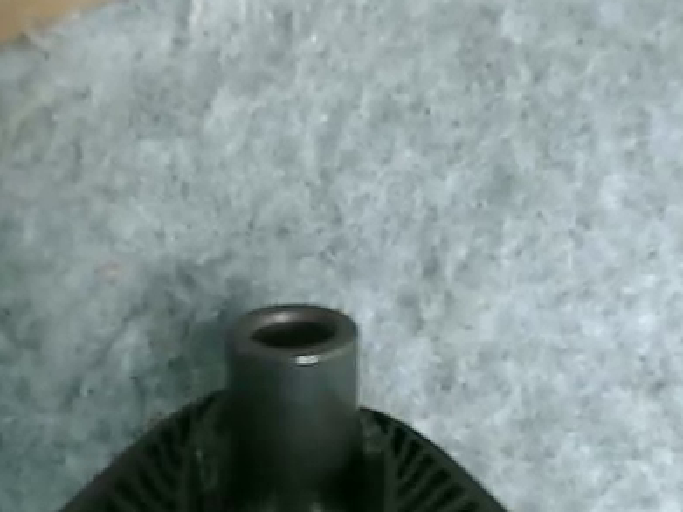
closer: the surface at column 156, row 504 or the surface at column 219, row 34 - the surface at column 156, row 504
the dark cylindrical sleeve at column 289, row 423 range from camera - 4 in
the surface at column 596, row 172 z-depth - 6 in
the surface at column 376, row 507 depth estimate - 4 in
